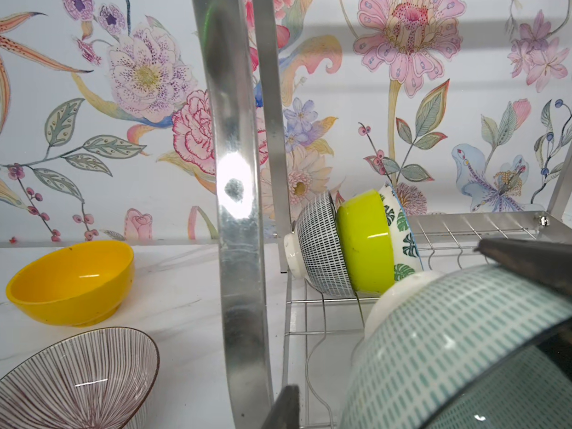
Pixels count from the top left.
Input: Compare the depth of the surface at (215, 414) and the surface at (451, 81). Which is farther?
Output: The surface at (451, 81).
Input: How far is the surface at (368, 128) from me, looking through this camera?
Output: 47.9 cm.
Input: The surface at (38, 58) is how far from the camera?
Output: 49.5 cm.
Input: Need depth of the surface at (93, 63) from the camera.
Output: 48.9 cm.
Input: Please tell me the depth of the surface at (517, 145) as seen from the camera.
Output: 45.7 cm.
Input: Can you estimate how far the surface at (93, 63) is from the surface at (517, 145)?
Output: 64.5 cm.
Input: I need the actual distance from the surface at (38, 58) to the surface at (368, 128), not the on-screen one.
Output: 46.2 cm.
